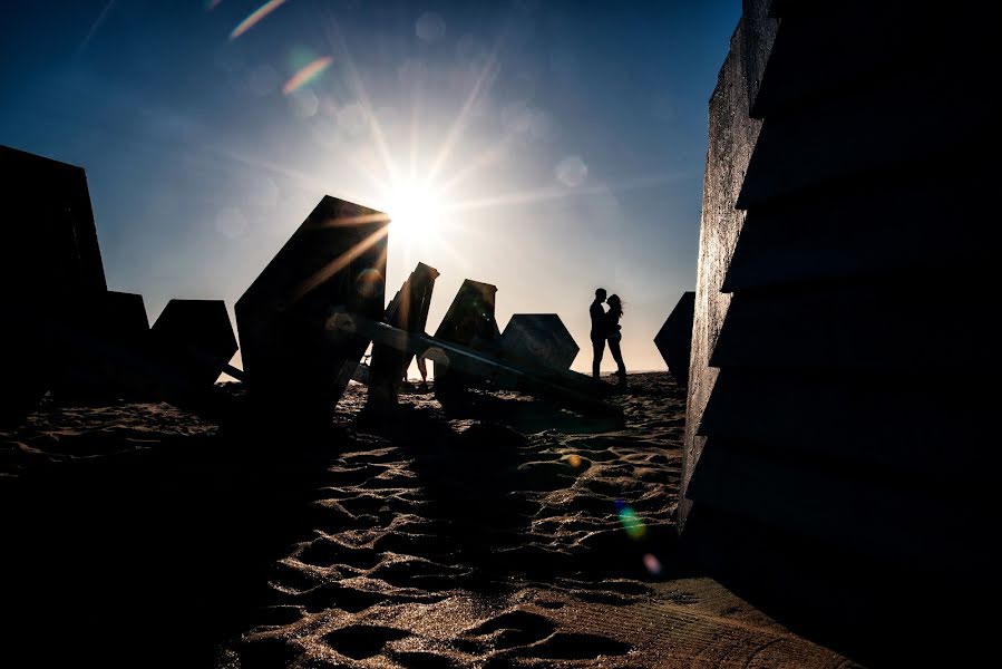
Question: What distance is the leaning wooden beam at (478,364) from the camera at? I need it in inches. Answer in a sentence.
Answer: The leaning wooden beam at (478,364) has a depth from the camera of 192 inches.

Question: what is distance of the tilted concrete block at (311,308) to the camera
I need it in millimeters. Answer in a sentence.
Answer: The distance between the lens and the tilted concrete block at (311,308) is 4533 millimeters.

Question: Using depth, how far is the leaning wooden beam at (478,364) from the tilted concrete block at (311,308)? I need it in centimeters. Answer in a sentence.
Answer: The estimated distance from the tilted concrete block at (311,308) to the leaning wooden beam at (478,364) is 146 centimeters.

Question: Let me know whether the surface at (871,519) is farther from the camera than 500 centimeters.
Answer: No.

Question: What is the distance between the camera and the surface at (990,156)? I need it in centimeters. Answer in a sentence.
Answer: The surface at (990,156) is at a depth of 191 centimeters.

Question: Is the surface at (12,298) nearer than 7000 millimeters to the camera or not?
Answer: Yes.

